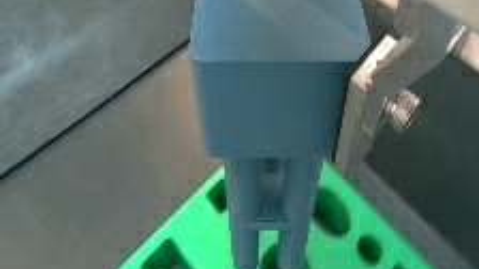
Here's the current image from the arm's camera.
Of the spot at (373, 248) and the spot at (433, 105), the spot at (373, 248) is lower.
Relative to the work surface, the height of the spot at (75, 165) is 0.000 meters.
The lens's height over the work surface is 0.372 meters.
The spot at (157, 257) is 0.039 meters above the work surface.
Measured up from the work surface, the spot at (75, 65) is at 0.043 meters.
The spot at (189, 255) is 0.050 meters above the work surface.
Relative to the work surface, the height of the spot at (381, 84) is 0.292 meters.
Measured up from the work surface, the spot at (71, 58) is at 0.050 meters.
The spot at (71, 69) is 0.042 meters above the work surface.
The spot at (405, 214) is 0.000 meters above the work surface.
